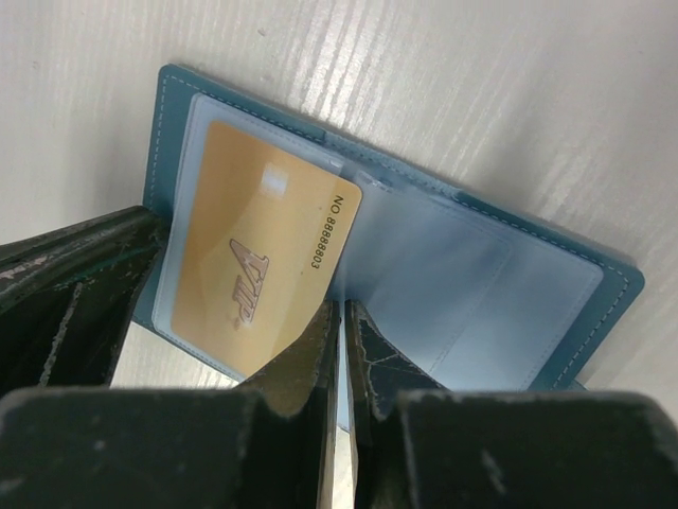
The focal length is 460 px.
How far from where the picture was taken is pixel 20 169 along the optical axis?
0.594 ft

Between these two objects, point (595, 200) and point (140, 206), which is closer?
point (595, 200)

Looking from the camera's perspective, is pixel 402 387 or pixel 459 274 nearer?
pixel 402 387

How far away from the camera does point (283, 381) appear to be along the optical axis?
0.267 feet

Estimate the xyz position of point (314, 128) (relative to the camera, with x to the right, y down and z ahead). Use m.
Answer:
(-0.007, -0.037, 0.137)

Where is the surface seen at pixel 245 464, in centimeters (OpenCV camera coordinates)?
(-0.6, 1.4, 3.1)

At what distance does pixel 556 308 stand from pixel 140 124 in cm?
14.8

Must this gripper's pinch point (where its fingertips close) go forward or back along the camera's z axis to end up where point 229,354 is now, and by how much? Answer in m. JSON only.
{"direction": "forward", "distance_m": 0.021}

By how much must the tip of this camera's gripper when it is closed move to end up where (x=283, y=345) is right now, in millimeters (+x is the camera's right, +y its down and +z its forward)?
(-20, 14, 10)

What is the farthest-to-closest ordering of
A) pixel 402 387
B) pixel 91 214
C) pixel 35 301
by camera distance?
pixel 91 214
pixel 35 301
pixel 402 387

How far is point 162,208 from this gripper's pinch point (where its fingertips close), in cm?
7.4

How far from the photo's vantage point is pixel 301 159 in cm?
13.7

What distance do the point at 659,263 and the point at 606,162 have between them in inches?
1.31

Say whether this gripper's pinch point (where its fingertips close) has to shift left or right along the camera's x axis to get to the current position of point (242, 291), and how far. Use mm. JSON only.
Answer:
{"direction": "left", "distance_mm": 34}

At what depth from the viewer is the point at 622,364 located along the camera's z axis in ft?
0.462

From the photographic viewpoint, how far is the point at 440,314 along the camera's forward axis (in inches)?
5.71

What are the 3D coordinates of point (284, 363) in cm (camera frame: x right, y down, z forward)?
(-1.1, 2.2, 9.2)

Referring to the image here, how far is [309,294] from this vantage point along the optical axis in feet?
0.495

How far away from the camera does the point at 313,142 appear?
13.5 cm

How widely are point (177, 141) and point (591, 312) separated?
140 millimetres

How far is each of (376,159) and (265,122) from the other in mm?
35

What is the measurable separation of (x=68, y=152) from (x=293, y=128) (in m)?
0.094

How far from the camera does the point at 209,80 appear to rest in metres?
0.142

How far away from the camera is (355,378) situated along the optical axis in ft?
0.281

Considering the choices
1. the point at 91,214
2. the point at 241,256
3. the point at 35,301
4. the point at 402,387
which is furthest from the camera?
the point at 91,214

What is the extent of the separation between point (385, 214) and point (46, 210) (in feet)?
0.463

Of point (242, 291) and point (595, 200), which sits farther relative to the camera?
point (242, 291)
